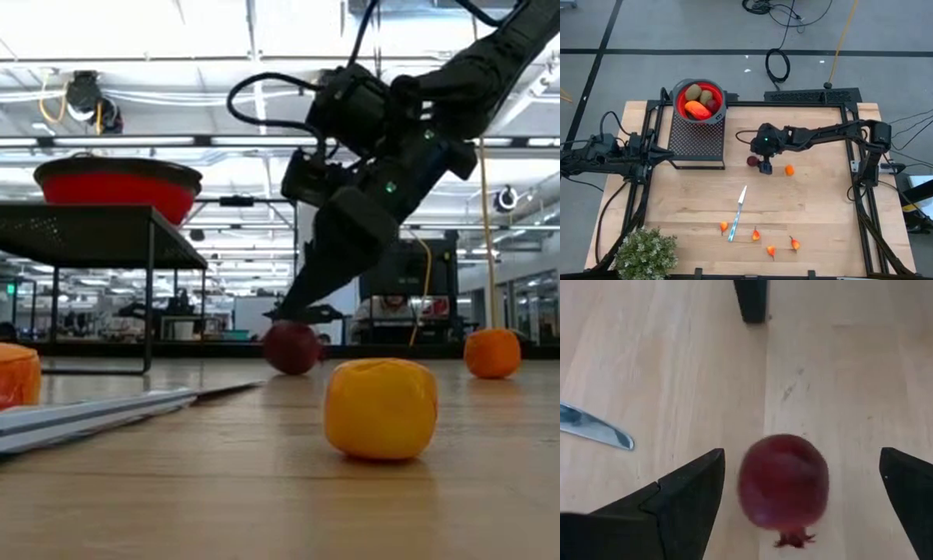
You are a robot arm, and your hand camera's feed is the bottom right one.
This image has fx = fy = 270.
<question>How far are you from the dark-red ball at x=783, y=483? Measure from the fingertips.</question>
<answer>The dark-red ball at x=783, y=483 is located 19 mm from the end effector's fingertips.</answer>
